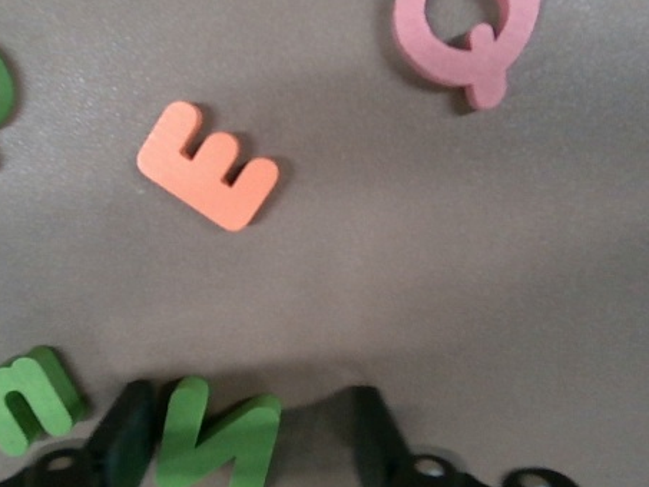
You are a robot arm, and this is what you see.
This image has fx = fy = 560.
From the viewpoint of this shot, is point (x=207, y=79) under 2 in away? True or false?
false
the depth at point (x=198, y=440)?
6.0 in
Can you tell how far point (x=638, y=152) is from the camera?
5.6 in
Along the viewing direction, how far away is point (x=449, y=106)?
5.4 in
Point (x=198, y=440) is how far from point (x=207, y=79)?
3.8 in
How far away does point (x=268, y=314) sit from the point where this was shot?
5.9 in
